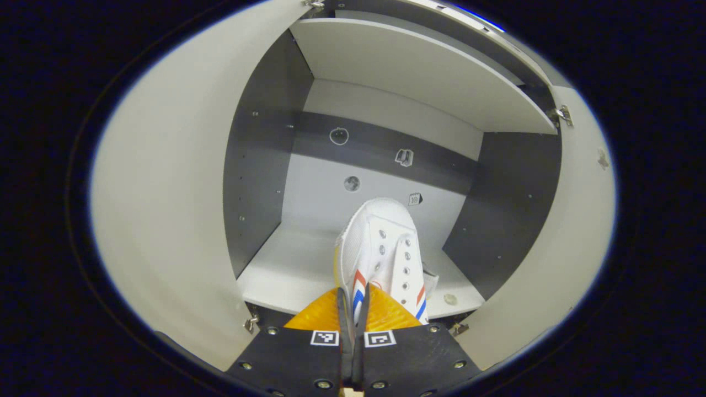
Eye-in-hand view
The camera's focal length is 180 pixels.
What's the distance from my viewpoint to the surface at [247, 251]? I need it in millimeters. 250
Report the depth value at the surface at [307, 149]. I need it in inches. 13.5
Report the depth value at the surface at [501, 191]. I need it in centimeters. 26.7
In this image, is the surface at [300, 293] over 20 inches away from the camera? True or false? False
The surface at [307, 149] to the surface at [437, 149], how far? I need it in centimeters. 29.0
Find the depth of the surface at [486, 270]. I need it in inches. 10.2
